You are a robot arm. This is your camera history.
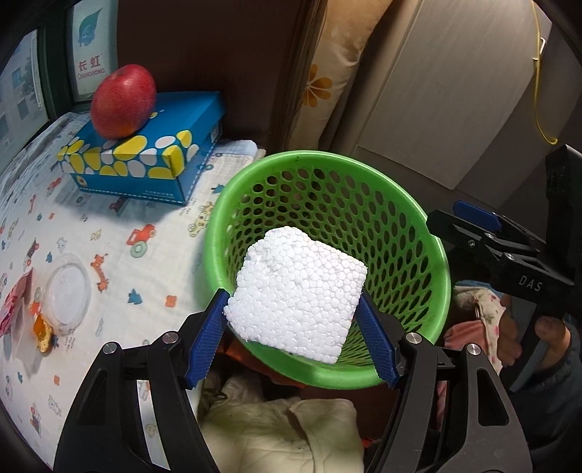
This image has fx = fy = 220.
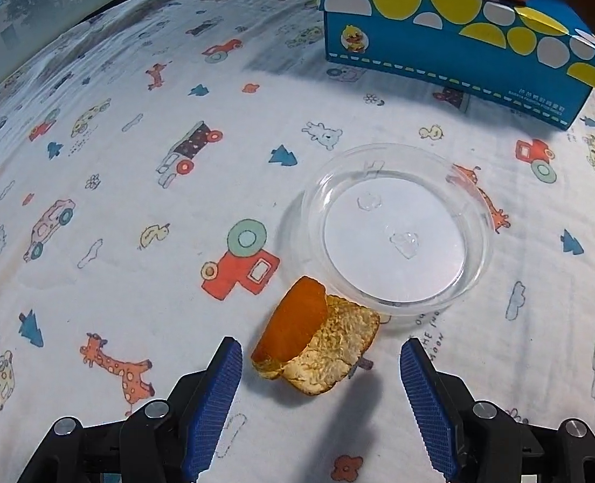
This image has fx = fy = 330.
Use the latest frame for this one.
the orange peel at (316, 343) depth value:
123 mm
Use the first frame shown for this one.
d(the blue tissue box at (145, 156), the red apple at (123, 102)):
70 mm
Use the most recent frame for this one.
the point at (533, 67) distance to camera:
170 mm
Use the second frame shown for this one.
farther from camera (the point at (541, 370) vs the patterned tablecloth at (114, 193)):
The patterned tablecloth at (114, 193)
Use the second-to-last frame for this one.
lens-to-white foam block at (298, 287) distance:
107 mm
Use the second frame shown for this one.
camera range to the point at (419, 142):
196 mm
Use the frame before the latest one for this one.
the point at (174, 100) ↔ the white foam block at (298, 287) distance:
302 mm
